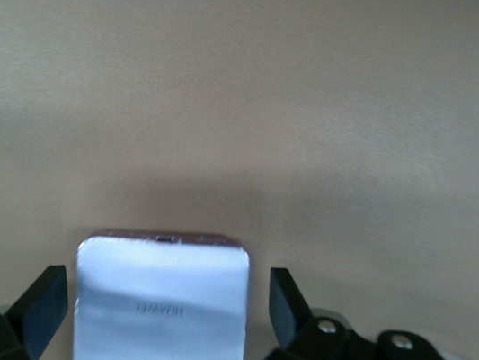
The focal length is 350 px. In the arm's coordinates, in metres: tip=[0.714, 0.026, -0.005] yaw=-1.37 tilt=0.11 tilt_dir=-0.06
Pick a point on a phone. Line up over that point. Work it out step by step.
Phone: pixel (163, 301)
Where the gripper would land: (171, 276)
Offset right in the picture ~ -0.003 m
Offset up in the picture ~ -0.006 m
Picture right, in the arm's axes = (cos(yaw), sin(yaw)) = (cos(-1.37), sin(-1.37)) = (0.199, -0.980)
Picture up, in the arm's axes = (-sin(yaw), cos(yaw)) = (0.980, 0.199)
Move = offset right * picture right + offset up * picture up = -0.003 * (0.199, -0.980) + (-0.006) * (0.980, 0.199) = (-0.006, 0.002) m
Target = tip + move = (0.714, 0.026) + (-0.006, 0.002) = (0.708, 0.028) m
Distance to move = sqrt((-0.006)**2 + 0.002**2) = 0.006 m
Lined up already (within 0.02 m)? 0.006 < 0.02, so yes
